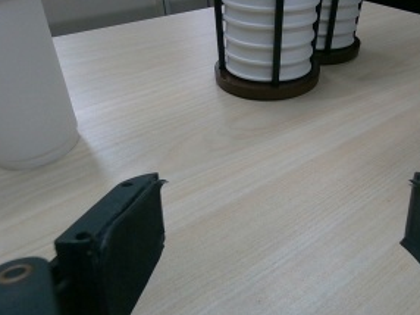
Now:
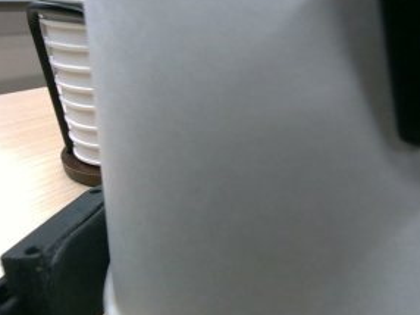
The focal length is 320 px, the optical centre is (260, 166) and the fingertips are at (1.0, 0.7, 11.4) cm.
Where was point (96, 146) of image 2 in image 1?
[250, 62]
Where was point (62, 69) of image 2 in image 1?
out of view
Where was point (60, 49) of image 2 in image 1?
out of view
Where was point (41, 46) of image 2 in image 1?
out of view
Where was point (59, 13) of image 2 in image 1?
out of view
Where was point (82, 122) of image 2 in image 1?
[245, 40]
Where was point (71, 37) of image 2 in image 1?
out of view
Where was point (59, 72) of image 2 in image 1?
out of view
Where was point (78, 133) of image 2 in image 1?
[238, 50]
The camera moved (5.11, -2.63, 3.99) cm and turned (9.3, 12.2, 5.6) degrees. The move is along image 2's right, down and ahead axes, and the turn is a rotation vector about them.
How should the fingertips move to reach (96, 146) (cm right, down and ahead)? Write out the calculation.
Match in image 1: (250, 62)
Lens distortion: small
Corrected for the turn = (250, 62) rotated by (-9.3, -12.2, -5.6) degrees = (174, 119)
Shift in x = 174 - 96 = 78 px
Pixels from centre = 174 - 260 = -86 px
Depth = (focal length * move right - pixels from centre * move ahead) / shift = (320 * 5.11 - (-86) * 3.99) / 78 = (1635.2 - (-343.14)) / 78 = 1978.34 / 78 = 25.4 cm
Right of the camera = (x - centre x) * depth / focal length = (96 - 260) * 25.4 / 320 = -13.0 cm
Down from the camera = (y - centre y) * depth / focal length = (146 - 166) * 25.4 / 320 = -1.6 cm
Offset = (right, down, depth) - fingertips = (-13.0, -1.6, 25.4) - (1.0, 0.7, 11.4) = (-14.0, -2.3, 14.0) cm
If I closed now, would that point be between the fingertips? no
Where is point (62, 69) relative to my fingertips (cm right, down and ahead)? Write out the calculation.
Match in image 1: out of view, so can't triangulate
Estimated depth: about 22.5 cm
Right of the camera = (x - centre x) * depth / focal length = (62 - 260) * 22.5 / 320 = -13.9 cm
Down from the camera = (y - centre y) * depth / focal length = (69 - 166) * 22.5 / 320 = -6.8 cm
Offset = (right, down, depth) - fingertips = (-13.9, -6.8, 22.5) - (1.0, 0.7, 11.4) = (-14.9, -7.5, 11.1) cm
If I closed now, would that point be between the fingertips? no
